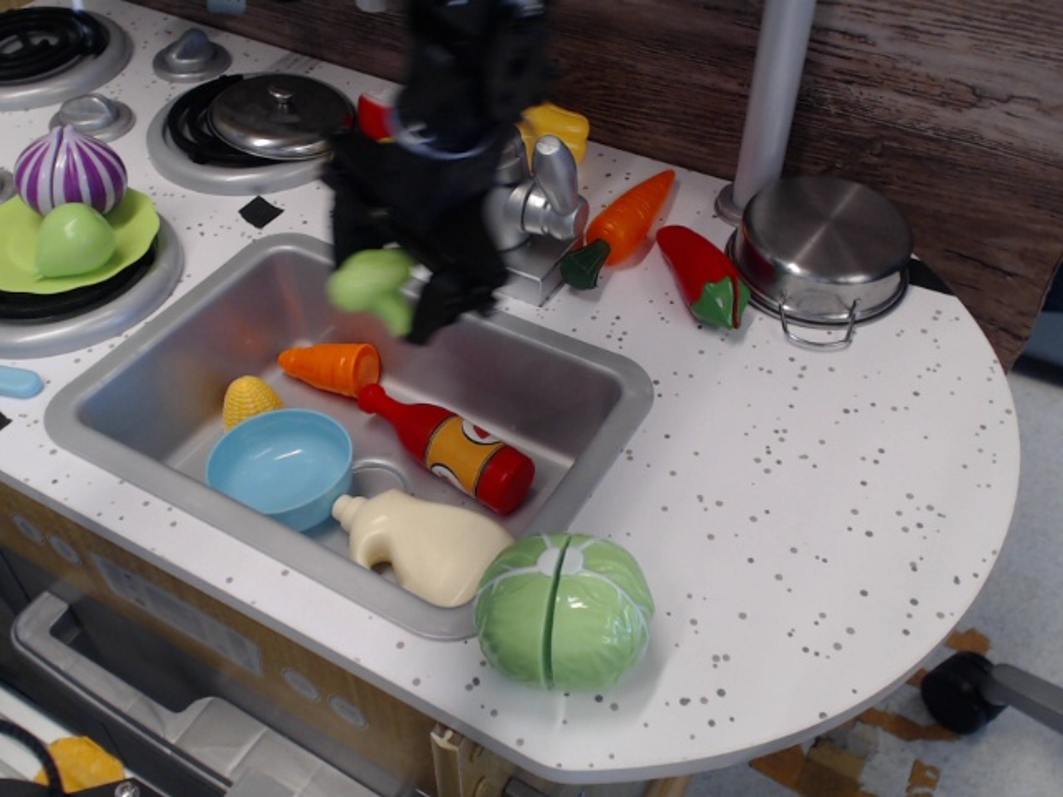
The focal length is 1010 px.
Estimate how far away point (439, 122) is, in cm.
36.9
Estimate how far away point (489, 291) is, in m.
0.420
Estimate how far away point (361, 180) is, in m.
0.433
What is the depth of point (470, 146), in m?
0.381
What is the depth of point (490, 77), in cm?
34.3
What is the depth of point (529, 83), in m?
0.368
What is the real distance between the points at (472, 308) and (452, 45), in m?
0.113
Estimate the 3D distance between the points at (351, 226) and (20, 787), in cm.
25.5
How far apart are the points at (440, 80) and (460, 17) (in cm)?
5.7
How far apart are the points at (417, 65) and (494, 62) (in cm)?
3.8
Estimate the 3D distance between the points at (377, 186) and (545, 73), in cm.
8.9
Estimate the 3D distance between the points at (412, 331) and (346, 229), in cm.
5.3
